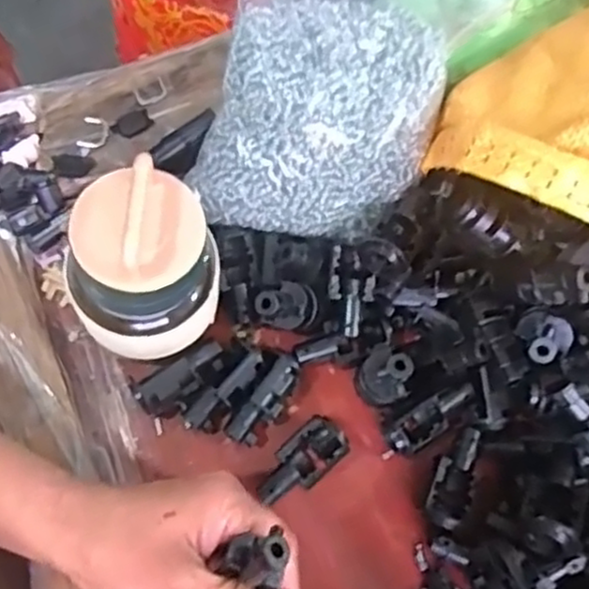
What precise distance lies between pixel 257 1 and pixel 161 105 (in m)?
0.092

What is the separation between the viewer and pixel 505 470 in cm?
40.0

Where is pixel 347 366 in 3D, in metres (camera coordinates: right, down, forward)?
(0.028, 0.040, 0.416)

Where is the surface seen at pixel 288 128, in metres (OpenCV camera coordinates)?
(-0.004, -0.083, 0.353)

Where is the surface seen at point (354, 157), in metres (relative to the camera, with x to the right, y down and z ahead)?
(0.028, -0.069, 0.361)

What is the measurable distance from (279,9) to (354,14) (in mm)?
40

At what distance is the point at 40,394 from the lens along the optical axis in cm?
37.6

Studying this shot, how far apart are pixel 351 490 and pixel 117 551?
14.9 cm

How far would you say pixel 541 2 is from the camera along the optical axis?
44.4 centimetres

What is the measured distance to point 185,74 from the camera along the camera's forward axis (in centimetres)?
43.0

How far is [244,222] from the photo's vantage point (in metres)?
0.398

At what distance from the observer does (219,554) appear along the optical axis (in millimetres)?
304

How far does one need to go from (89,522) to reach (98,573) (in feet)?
0.066

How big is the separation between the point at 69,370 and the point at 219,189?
0.132 m

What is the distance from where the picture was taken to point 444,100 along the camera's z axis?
0.386 m

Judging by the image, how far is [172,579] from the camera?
0.946 ft

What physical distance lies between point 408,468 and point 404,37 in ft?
0.752

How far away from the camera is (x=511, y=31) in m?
0.446
